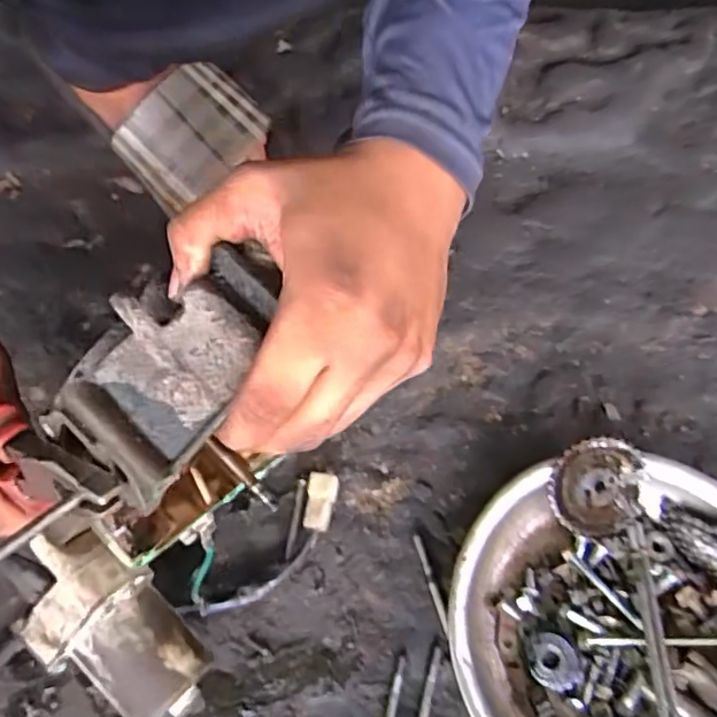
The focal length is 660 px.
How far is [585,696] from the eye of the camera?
1.255ft

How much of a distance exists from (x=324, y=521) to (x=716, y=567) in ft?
0.800

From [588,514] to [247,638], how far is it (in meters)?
0.225

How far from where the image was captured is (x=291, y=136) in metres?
0.552

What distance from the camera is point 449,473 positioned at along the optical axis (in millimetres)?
447

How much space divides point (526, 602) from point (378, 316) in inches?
10.09

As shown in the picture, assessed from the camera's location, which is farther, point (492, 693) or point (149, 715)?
point (492, 693)

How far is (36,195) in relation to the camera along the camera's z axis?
51.8cm

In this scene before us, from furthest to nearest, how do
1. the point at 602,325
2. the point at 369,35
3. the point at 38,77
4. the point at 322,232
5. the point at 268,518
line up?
the point at 38,77 > the point at 602,325 > the point at 268,518 > the point at 369,35 > the point at 322,232

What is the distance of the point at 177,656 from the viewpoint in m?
0.331

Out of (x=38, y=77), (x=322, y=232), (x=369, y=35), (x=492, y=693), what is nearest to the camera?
(x=322, y=232)

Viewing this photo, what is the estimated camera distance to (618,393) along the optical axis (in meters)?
0.475

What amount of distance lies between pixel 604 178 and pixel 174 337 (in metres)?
0.426

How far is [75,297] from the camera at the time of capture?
1.608ft

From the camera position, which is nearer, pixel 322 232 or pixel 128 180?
pixel 322 232

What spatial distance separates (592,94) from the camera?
1.784 feet

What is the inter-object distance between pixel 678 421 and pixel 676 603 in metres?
0.127

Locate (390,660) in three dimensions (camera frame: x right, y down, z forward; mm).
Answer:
(19, 180, 393)

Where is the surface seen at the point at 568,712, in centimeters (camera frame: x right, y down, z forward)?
(12.1, 20.5, 37.9)

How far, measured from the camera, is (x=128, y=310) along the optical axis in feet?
0.830

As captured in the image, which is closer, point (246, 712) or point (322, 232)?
point (322, 232)

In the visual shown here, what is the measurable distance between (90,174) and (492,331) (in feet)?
1.117

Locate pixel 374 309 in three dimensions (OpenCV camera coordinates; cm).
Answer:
(0.5, -1.7, 23.2)
